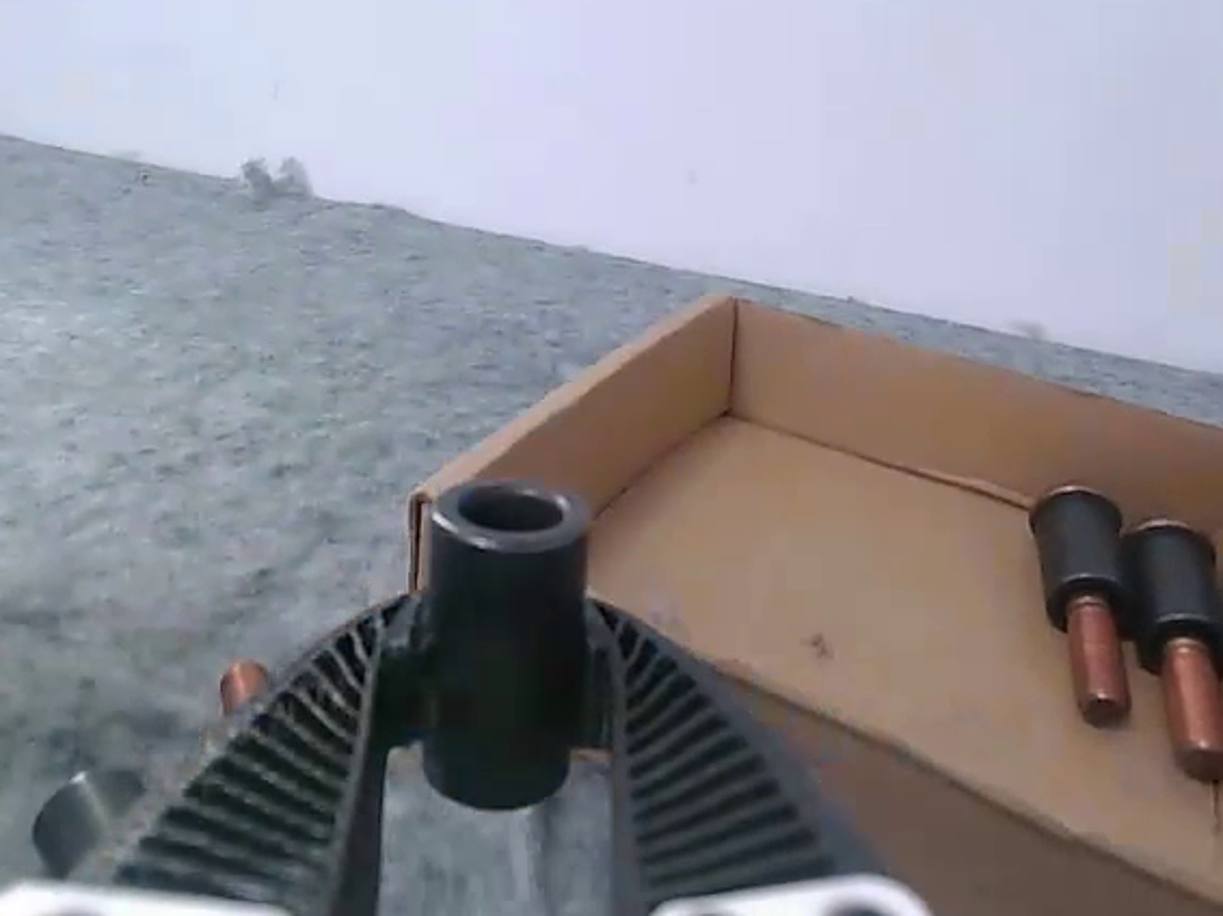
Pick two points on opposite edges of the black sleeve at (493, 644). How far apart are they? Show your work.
Physical size ≈ 2.0 cm
Edges: (420, 644), (586, 644)
Size in pixels = 586 − 420 = 166 px
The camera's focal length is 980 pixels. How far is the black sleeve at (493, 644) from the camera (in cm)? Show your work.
Distance = focal length × physical size / size in pixels = 980 × 2.0 / 166 = 11.8 cm
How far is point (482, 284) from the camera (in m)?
0.412
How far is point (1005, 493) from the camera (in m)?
0.278
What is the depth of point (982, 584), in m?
0.247
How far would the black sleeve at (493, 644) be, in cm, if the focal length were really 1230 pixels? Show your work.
Distance = focal length × physical size / size in pixels = 1230 × 2.0 / 166 = 14.8 cm
